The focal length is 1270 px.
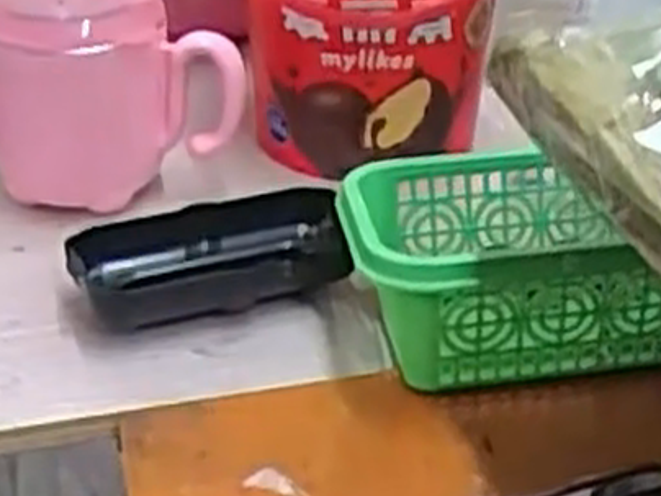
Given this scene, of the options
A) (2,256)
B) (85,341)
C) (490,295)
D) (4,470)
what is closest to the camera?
(490,295)

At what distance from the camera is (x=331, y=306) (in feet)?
1.656

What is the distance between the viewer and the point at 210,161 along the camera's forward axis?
1.875ft

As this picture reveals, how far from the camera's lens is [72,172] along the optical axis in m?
0.545

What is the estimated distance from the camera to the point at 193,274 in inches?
19.98

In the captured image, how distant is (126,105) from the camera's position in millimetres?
533

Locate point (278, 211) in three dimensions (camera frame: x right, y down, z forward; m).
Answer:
(-0.021, -0.015, 0.526)

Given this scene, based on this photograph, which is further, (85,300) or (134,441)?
(85,300)

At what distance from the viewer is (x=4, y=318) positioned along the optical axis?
19.64 inches

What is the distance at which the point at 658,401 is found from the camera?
44.7 cm

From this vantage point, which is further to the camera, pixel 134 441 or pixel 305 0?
pixel 305 0

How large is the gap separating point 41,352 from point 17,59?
0.379ft

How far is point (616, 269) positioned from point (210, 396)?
14.9 cm

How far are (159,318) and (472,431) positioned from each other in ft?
0.428

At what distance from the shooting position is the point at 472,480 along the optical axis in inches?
15.95

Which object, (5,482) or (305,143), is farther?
(5,482)

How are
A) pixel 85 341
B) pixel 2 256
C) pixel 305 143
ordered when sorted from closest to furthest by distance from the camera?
pixel 85 341
pixel 2 256
pixel 305 143

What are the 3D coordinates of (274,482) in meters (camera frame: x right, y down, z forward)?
(-0.018, 0.073, 0.408)

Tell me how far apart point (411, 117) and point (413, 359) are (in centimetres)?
16.3

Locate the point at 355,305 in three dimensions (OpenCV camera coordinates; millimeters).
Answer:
(10, 22, 502)

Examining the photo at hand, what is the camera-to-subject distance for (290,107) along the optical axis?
23.00 inches

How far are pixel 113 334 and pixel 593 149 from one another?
0.741 ft

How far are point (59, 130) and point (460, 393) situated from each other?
7.99 inches
